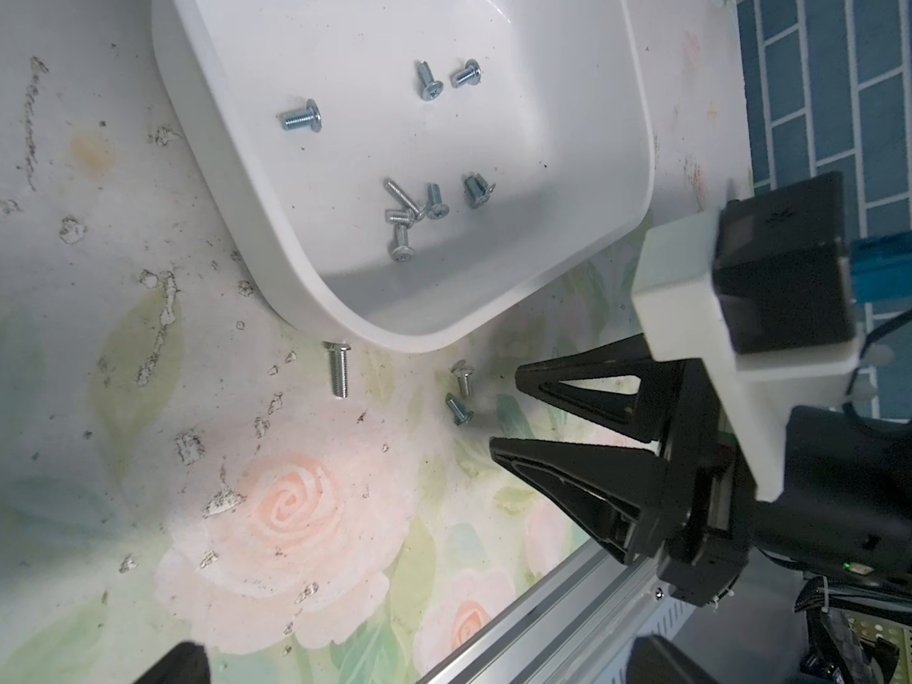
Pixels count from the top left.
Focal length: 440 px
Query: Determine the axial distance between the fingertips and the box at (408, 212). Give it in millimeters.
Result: Approximately 174 mm.
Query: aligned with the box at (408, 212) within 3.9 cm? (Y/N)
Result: N.
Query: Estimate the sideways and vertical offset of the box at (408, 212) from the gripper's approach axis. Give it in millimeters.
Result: 6 mm to the left, then 63 mm up.
